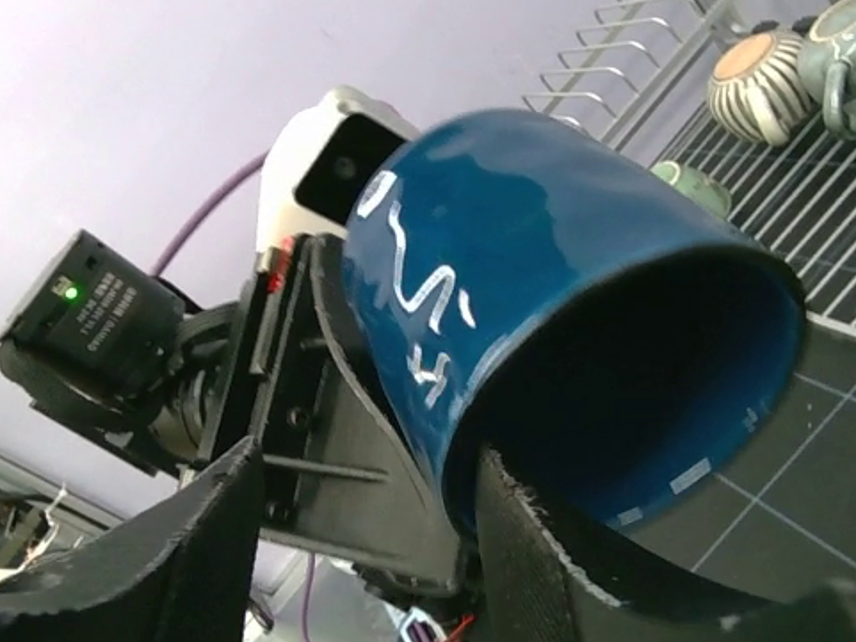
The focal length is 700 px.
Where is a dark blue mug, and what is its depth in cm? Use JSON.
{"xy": [598, 386], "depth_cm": 20.1}
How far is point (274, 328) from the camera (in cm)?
22.9
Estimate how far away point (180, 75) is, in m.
0.750
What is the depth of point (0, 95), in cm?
70.4
